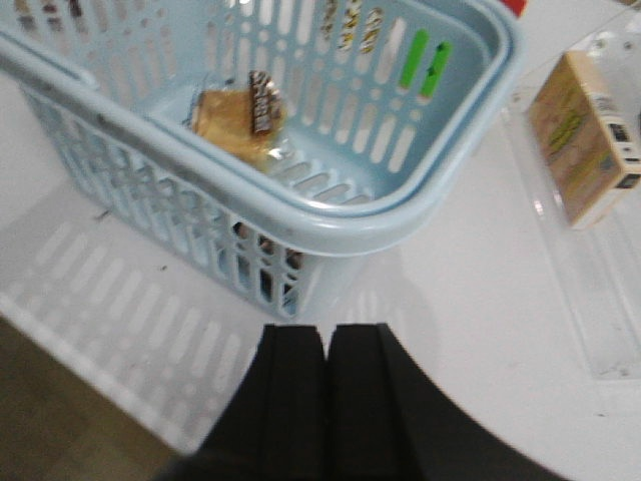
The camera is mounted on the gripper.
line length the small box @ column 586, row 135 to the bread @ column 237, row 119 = 31 cm
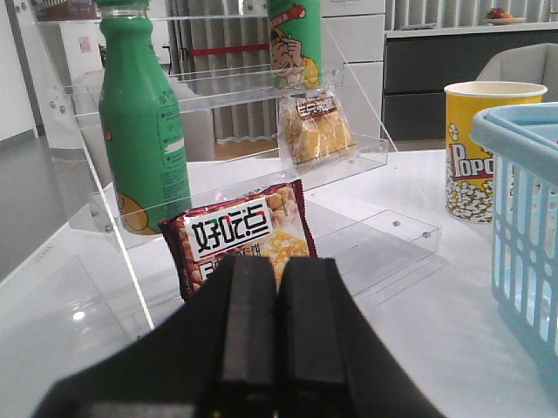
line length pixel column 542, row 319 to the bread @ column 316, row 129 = 28 cm
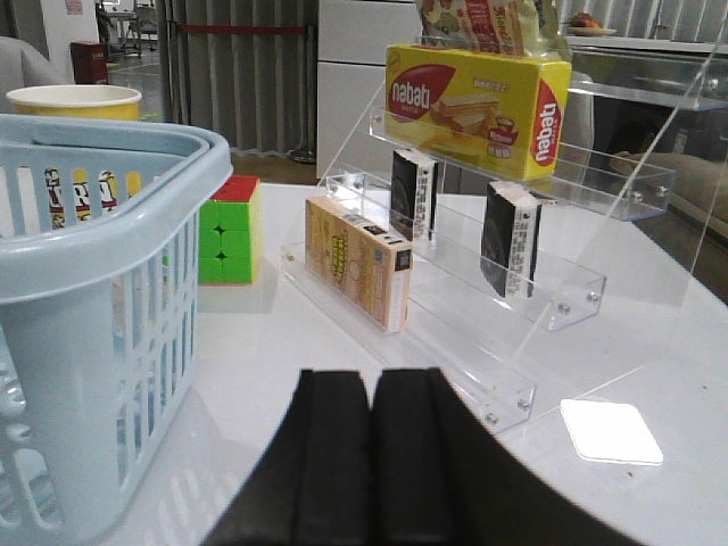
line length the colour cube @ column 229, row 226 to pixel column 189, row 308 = 19 cm
